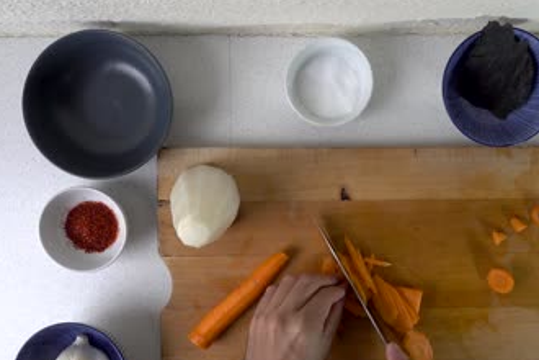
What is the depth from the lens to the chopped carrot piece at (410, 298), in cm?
85.1
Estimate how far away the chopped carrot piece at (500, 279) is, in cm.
86.3
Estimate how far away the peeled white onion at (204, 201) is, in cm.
80.1
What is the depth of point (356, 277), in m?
0.85
